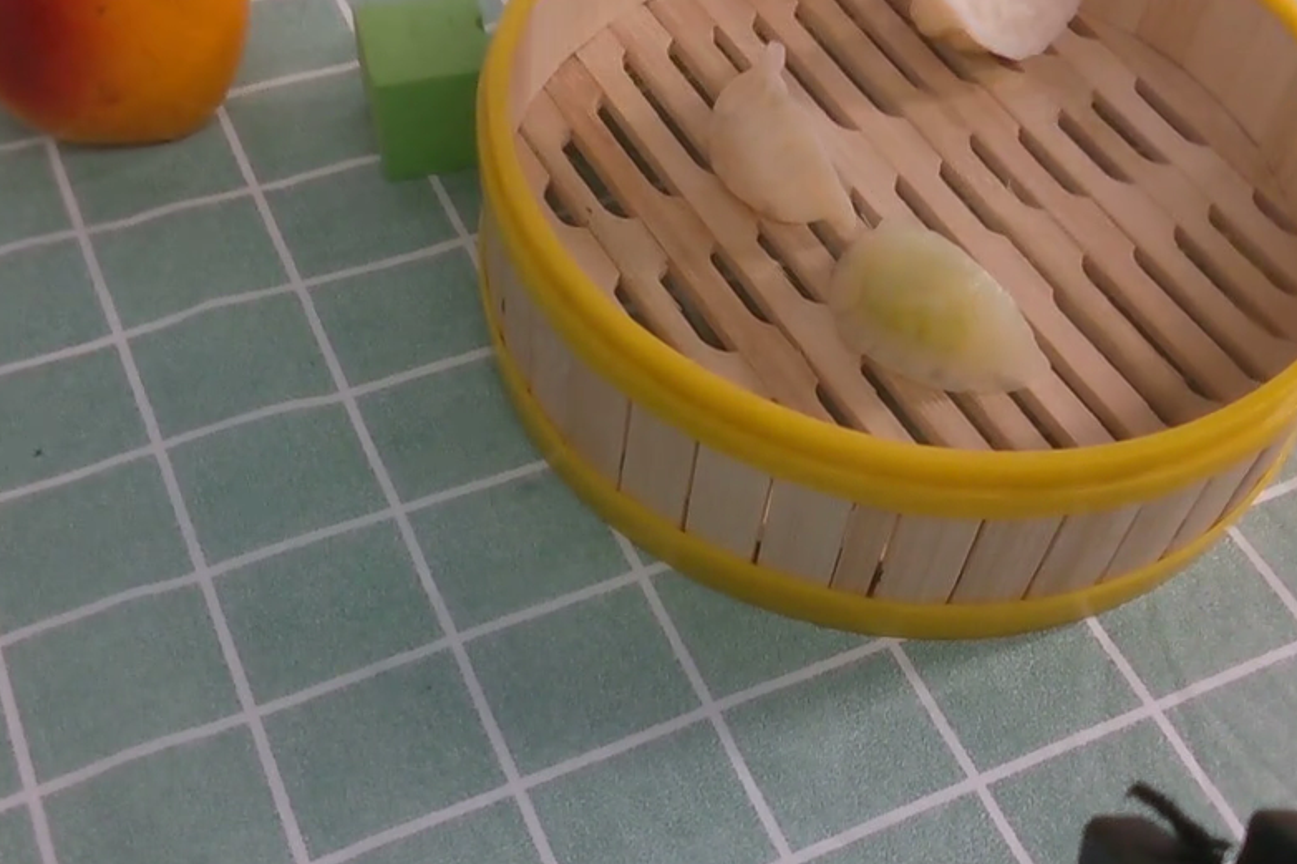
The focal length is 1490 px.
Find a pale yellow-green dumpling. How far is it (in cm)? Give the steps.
Location: (926, 314)
Edge pixels: (840, 264), (1046, 371)
Span in pixels = sqrt((1046 - 840)^2 + (371 - 264)^2) = 232 px
Real span: about 5.7 cm
Depth = focal length * real span / span in pixels = 1490 * 5.7 / 232 = 36.6 cm
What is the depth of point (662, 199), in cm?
39.8
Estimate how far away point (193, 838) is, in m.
0.322
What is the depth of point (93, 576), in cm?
35.7
